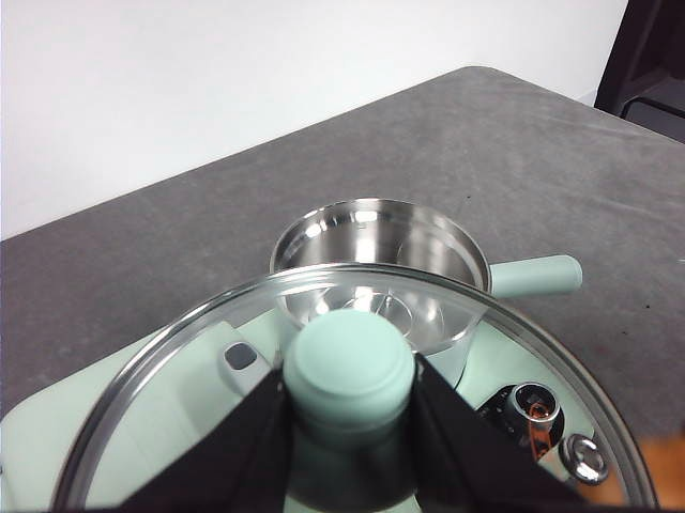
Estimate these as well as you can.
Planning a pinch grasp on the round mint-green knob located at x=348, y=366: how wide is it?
Around 2.8 centimeters across.

